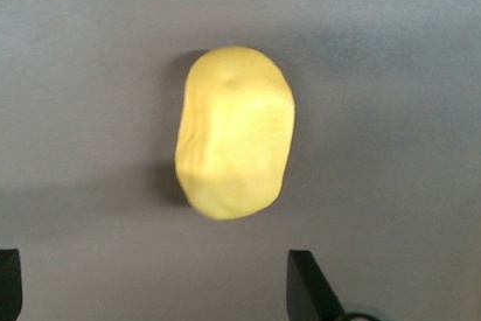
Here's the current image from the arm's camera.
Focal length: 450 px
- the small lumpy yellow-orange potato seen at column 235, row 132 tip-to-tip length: 8.9 centimeters.
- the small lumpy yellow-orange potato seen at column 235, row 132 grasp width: 5.6 centimeters.
